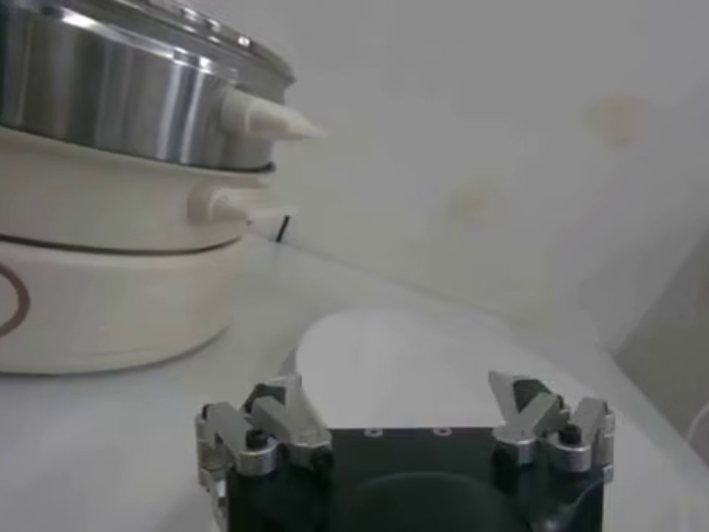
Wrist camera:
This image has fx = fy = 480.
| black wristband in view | No |
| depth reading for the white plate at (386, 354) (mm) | 441 |
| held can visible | No |
